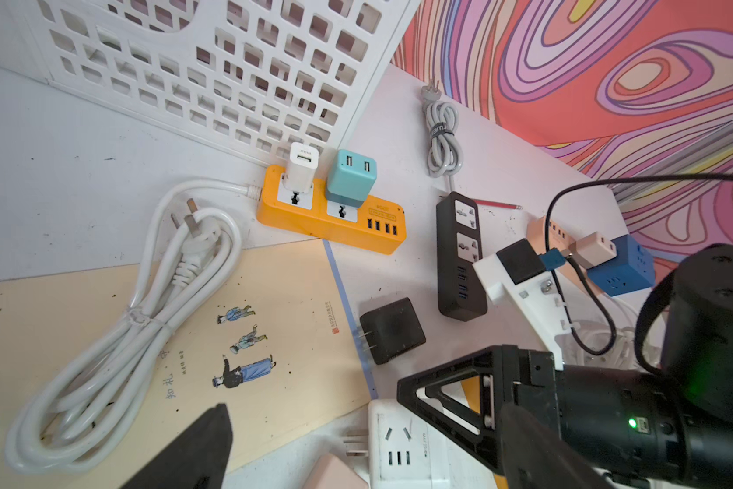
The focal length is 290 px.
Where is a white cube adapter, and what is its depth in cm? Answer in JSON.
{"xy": [409, 448], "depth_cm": 22.3}
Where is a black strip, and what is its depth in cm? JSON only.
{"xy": [459, 255], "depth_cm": 36.0}
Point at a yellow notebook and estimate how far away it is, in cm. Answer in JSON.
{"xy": [72, 312], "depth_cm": 20.7}
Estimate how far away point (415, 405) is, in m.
0.21
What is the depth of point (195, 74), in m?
0.24
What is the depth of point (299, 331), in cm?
27.0
